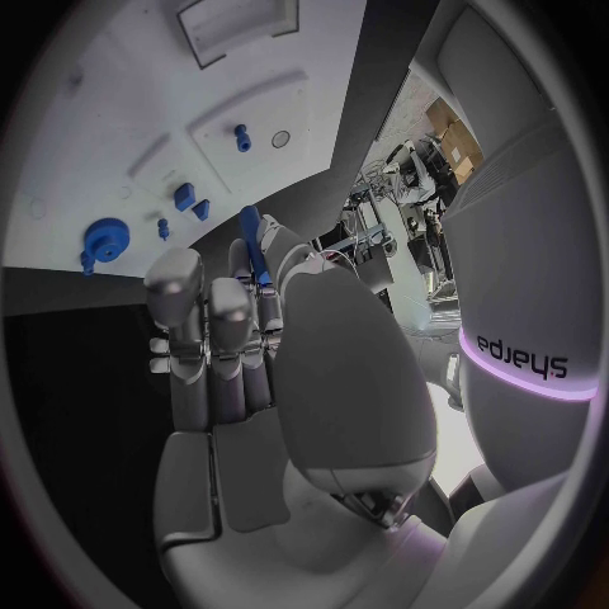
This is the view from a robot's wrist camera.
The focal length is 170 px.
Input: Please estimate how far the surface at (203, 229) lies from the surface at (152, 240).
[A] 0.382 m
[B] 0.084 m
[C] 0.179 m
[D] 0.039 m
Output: B
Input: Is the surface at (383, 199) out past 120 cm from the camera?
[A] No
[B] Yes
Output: B
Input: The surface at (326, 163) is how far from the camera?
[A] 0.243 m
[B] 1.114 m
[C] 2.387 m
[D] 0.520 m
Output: A
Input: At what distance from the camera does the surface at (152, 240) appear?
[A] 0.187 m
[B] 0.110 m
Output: A
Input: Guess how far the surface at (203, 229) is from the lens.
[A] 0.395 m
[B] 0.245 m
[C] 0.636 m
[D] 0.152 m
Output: B
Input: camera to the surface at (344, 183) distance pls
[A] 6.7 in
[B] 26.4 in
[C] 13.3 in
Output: C
